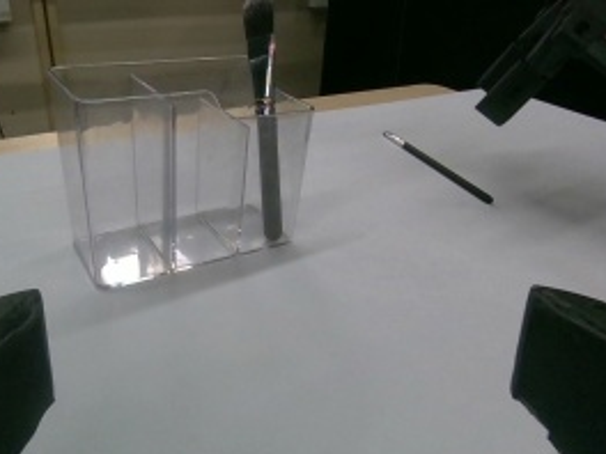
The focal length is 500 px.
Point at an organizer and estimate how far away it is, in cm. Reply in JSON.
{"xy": [159, 124], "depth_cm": 22.7}
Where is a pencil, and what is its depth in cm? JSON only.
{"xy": [395, 141], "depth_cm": 47.7}
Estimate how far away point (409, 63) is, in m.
1.459
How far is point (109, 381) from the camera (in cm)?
21.6
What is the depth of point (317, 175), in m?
0.405
